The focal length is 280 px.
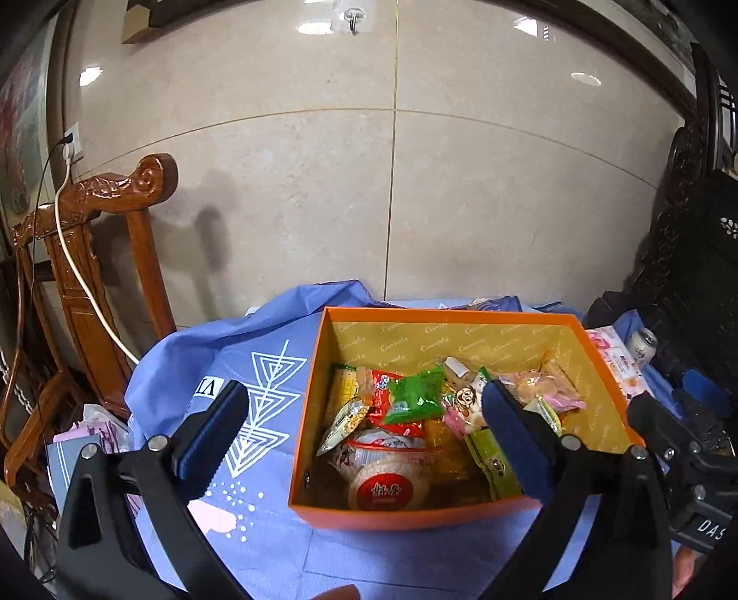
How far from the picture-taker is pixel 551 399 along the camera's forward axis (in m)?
0.241

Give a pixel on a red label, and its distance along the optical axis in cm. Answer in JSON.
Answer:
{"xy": [392, 485], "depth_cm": 20.6}

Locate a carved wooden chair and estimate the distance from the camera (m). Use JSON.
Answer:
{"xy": [141, 238], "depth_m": 0.266}

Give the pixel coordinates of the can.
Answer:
(642, 344)

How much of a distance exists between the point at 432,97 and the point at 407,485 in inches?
16.85

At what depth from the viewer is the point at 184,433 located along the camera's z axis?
0.222 feet

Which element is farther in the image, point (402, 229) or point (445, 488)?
point (402, 229)

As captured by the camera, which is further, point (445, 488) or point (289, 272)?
point (289, 272)

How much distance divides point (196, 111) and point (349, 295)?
0.382 m

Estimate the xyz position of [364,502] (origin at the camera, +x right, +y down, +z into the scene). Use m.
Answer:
(0.000, 0.171, 0.202)

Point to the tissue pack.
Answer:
(616,358)

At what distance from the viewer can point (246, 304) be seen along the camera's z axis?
0.503 metres

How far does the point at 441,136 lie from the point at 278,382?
15.57 inches

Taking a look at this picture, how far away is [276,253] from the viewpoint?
17.14 inches

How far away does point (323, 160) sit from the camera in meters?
0.347

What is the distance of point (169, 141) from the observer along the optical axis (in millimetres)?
314

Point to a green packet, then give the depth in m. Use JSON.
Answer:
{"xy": [415, 393], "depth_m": 0.242}

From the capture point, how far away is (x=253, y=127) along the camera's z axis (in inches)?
12.40

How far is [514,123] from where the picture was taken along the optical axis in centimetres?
29.0

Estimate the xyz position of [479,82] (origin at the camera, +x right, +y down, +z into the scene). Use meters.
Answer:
(0.148, -0.286, 0.262)

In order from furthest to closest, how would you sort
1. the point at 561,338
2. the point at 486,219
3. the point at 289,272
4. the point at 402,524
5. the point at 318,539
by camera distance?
1. the point at 289,272
2. the point at 486,219
3. the point at 561,338
4. the point at 318,539
5. the point at 402,524

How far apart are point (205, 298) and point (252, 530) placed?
431mm

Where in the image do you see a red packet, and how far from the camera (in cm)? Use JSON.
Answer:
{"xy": [383, 393], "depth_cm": 28.5}
